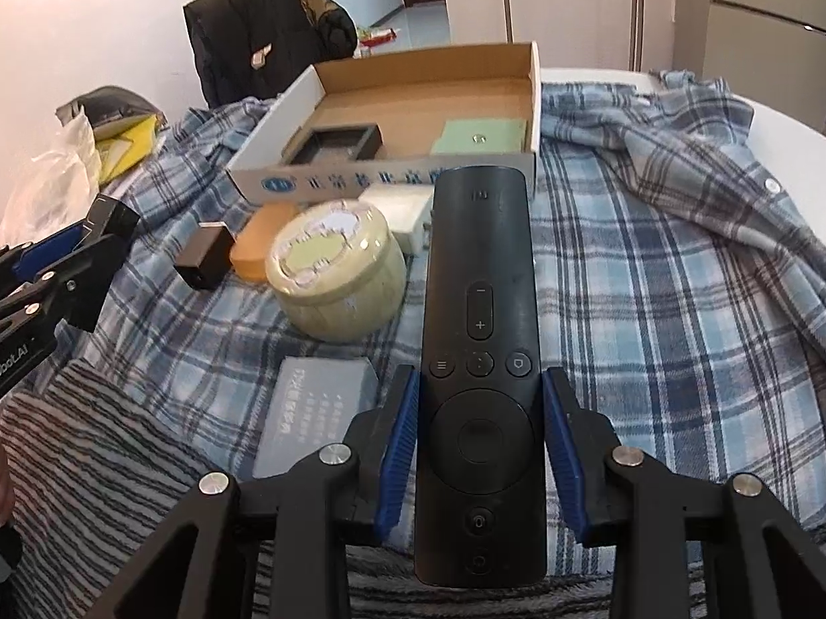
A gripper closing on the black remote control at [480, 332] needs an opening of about 3.5 centimetres.
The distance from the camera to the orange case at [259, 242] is 25.2 centimetres.
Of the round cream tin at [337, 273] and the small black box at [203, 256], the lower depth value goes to the round cream tin.
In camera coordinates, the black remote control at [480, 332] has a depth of 12.5 centimetres.
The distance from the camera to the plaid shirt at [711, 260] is 22.3 centimetres.
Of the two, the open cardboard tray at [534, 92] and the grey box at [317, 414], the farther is the open cardboard tray.
